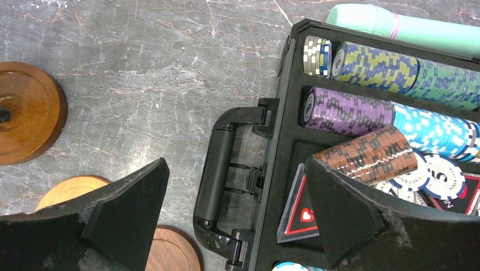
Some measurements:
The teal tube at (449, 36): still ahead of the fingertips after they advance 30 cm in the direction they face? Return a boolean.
False

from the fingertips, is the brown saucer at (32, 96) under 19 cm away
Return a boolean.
False

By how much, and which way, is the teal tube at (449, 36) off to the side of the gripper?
Right by 23.6 cm.

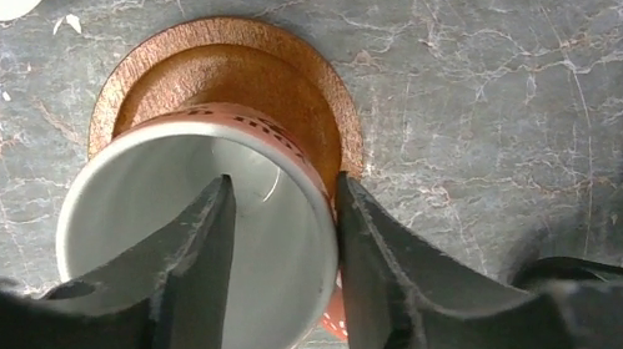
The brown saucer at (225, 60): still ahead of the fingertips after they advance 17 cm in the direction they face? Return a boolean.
False

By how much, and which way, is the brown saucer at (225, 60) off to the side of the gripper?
Left by 2.3 cm.

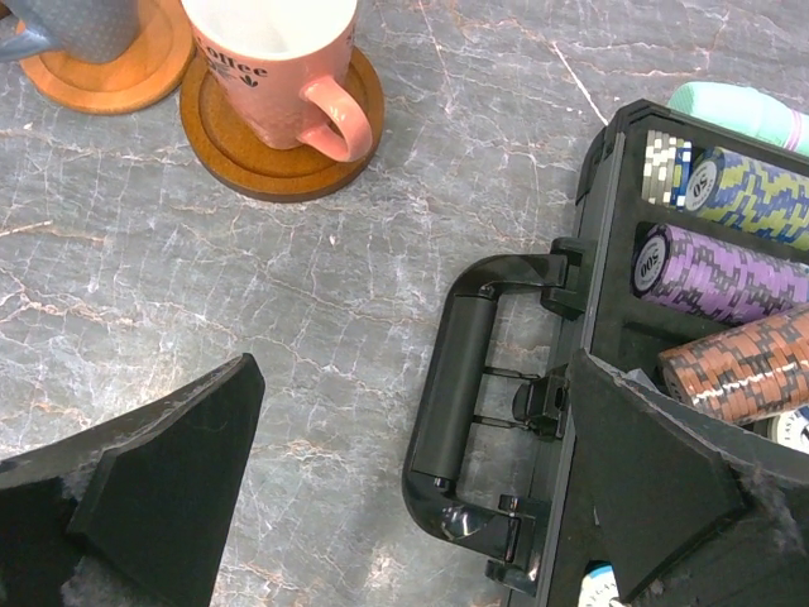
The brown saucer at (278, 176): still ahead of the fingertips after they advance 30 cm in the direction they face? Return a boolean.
False

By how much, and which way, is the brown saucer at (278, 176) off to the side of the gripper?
Left by 7.2 cm.

